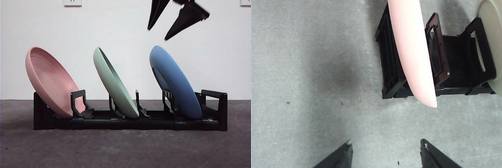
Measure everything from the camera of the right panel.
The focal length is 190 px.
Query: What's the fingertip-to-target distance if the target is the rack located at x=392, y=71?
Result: about 164 mm
